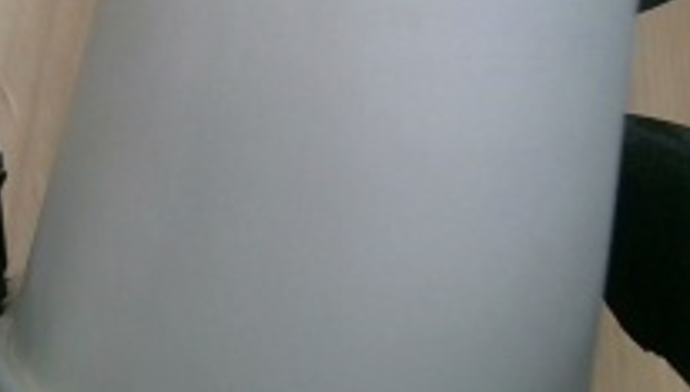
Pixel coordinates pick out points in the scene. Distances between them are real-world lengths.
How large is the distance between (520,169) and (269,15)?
24 mm

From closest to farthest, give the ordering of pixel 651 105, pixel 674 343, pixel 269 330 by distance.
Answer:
1. pixel 269 330
2. pixel 674 343
3. pixel 651 105

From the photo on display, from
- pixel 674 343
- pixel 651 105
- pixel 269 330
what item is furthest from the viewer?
pixel 651 105

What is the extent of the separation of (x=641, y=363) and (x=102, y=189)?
0.510ft

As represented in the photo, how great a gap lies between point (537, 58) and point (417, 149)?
0.013m

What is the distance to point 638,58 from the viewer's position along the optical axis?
0.200 meters

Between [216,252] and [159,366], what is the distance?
1.0cm

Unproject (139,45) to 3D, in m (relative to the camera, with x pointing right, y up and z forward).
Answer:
(-0.018, 0.013, 0.060)

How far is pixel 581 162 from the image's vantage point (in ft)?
0.214

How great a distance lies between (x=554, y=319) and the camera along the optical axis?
66 mm

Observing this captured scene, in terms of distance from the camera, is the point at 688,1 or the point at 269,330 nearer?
the point at 269,330

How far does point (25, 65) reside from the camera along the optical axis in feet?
0.482

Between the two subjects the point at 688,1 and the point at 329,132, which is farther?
the point at 688,1

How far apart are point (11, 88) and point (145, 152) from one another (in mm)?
105

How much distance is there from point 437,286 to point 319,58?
0.020 m

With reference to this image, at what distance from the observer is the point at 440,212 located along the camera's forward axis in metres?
0.058

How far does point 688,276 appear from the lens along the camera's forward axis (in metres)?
0.077

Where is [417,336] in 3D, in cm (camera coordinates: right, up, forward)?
(0.5, -1.1, 5.8)

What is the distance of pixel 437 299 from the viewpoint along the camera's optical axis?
59 millimetres

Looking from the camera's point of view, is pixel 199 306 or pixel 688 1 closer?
pixel 199 306

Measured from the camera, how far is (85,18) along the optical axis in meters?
0.153

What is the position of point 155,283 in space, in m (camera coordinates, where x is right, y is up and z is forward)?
(-0.015, -0.007, 0.057)

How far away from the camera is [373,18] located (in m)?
0.057
